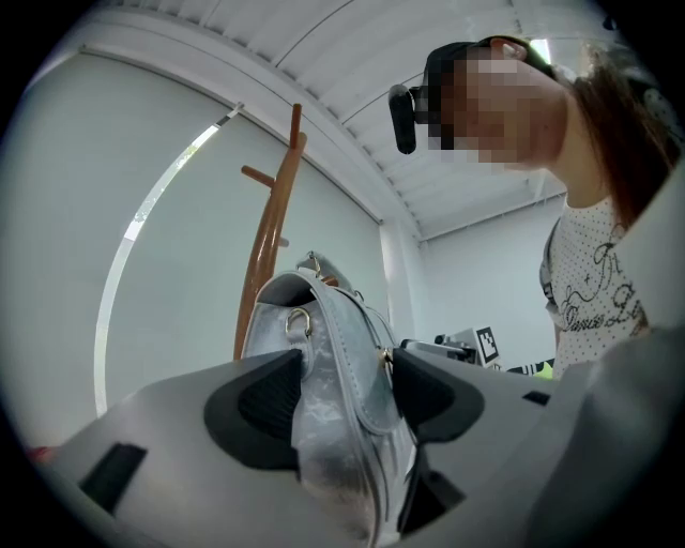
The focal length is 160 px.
Q: Point to a coat rack.
A: [264, 247]
Q: How far back from the lens is pixel [361, 134]? (in centimetres) No need to be exact. Don't use digits.
A: one hundred twenty-one centimetres
